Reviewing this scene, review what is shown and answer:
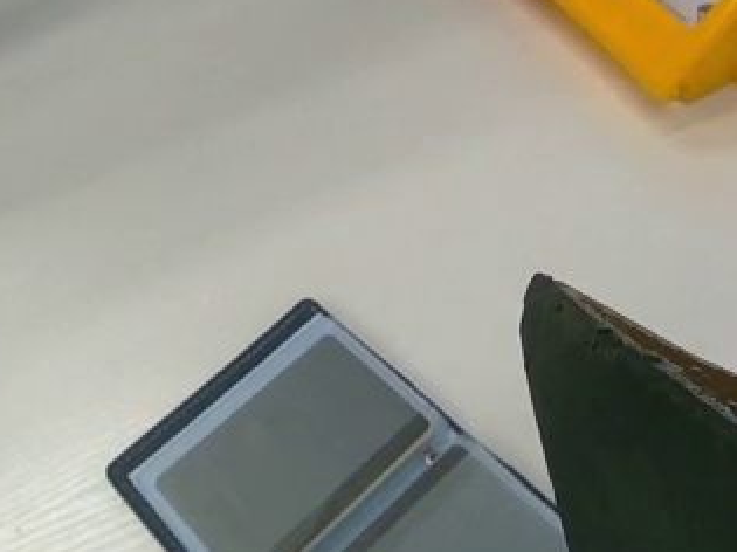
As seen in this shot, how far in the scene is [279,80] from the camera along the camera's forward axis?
1.481 feet

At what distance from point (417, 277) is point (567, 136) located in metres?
0.102

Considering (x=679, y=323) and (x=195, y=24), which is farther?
(x=195, y=24)

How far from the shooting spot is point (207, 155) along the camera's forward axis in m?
0.426

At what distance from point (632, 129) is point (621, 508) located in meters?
0.325

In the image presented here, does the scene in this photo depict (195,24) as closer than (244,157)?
No

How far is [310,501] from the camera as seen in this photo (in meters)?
0.319

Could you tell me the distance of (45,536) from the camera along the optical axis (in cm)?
32.3

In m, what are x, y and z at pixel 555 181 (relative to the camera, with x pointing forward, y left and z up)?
(0.403, -0.080, 0.041)

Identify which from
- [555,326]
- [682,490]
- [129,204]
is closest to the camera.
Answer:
[682,490]

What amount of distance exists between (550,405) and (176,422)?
226 mm

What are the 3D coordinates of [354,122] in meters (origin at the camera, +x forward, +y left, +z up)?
(0.432, 0.007, 0.073)

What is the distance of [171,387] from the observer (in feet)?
1.164

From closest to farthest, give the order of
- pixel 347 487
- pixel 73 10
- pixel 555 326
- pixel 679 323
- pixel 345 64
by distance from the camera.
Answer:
pixel 555 326 < pixel 347 487 < pixel 679 323 < pixel 345 64 < pixel 73 10

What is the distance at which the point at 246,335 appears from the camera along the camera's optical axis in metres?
0.366

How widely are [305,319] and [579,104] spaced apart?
0.168 meters

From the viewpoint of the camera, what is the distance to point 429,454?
0.327 meters

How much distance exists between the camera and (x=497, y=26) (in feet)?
1.522

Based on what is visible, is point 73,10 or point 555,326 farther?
point 73,10

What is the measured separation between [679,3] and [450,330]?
20.0 centimetres

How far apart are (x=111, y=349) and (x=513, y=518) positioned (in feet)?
0.546

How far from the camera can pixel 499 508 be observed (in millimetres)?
316

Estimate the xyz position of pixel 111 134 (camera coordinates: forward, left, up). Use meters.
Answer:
(0.439, 0.127, 0.070)
